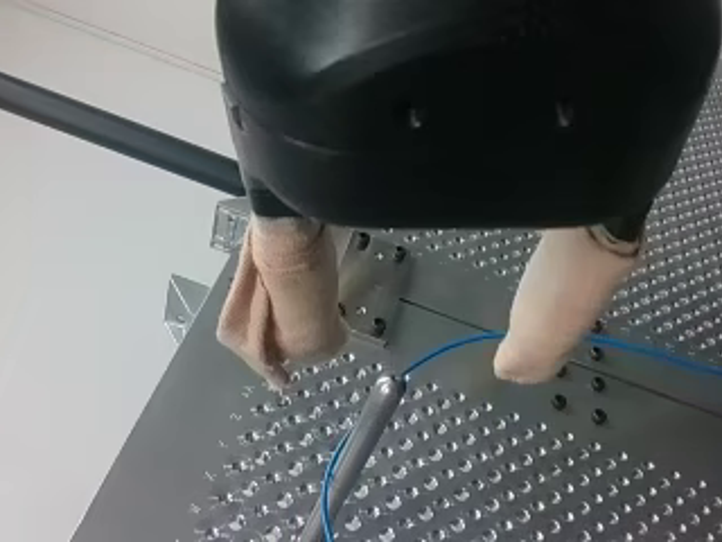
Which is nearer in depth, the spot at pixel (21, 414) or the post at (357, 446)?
The post at (357, 446)
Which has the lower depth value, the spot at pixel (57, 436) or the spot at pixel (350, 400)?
The spot at pixel (350, 400)
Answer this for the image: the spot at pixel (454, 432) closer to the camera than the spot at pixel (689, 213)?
Yes
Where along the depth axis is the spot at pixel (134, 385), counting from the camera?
46.9 in
